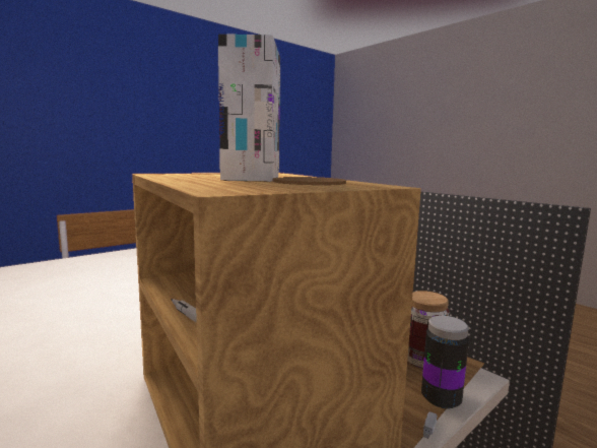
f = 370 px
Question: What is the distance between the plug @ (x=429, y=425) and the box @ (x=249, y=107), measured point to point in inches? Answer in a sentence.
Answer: In the real scene, the plug @ (x=429, y=425) and the box @ (x=249, y=107) are separated by 19.1 inches, point to point.

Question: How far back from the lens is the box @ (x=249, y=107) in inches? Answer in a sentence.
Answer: Looking through the camera, the box @ (x=249, y=107) is about 17.9 inches away.

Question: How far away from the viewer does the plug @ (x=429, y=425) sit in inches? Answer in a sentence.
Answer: Measured from the camera, the plug @ (x=429, y=425) is 20.1 inches away.

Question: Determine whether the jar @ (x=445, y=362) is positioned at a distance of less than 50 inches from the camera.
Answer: yes

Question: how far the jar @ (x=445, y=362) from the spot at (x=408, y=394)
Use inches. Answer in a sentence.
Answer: As the crow flies, the jar @ (x=445, y=362) to the spot at (x=408, y=394) is 3.7 inches.

